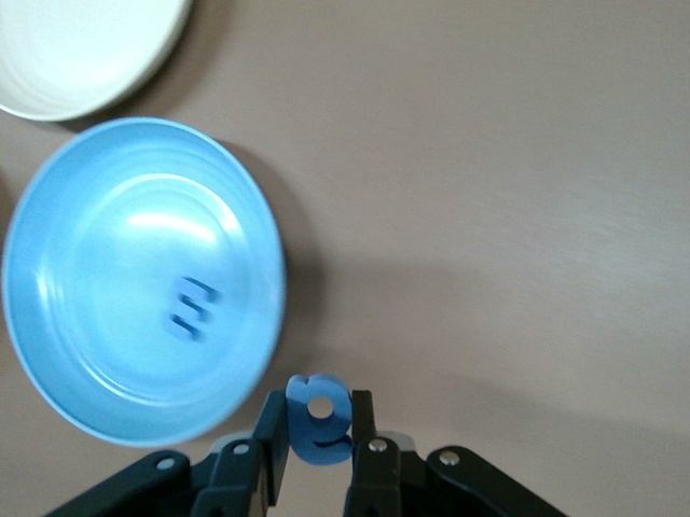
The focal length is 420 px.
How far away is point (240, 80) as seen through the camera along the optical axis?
0.27m

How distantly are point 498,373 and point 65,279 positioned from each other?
292 mm

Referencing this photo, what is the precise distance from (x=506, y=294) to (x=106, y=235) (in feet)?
0.87

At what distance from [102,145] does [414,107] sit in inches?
8.01

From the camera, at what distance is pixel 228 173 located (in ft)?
0.85

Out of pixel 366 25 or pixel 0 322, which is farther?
pixel 0 322

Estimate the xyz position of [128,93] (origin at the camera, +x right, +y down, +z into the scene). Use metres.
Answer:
(-0.151, -0.115, 0.285)

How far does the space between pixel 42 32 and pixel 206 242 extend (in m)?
0.21

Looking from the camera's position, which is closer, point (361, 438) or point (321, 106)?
point (361, 438)

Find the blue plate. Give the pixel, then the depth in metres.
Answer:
(77, 270), 0.289 metres

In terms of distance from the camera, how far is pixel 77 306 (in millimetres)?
289

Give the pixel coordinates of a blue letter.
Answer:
(320, 417)

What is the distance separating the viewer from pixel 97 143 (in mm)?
272

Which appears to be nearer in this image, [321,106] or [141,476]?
[141,476]

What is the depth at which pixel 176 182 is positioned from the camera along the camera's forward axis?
275 millimetres

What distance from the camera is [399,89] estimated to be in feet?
0.81

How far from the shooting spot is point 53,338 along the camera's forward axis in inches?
11.17

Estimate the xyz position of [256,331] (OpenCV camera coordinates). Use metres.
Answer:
(-0.055, 0.043, 0.253)

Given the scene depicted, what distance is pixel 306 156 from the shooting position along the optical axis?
260 mm
